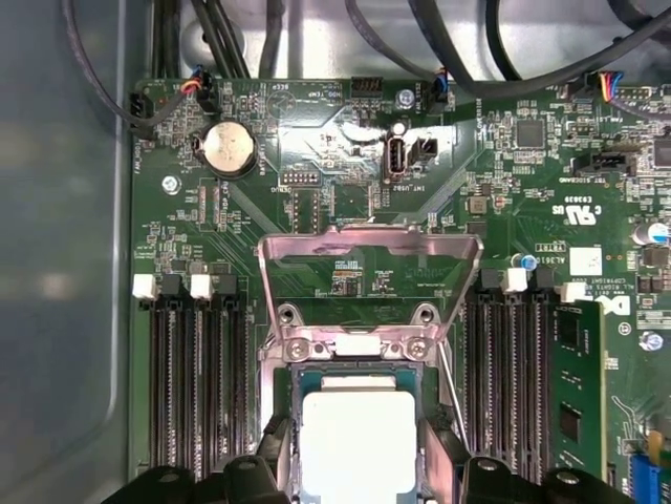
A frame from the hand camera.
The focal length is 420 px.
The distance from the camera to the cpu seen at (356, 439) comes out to 15 centimeters.
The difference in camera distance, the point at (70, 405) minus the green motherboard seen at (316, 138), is -4 centimeters.
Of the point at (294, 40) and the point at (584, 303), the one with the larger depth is the point at (294, 40).
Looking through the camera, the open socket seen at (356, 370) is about 16 centimeters away.
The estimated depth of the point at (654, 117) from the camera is 17 centimeters.
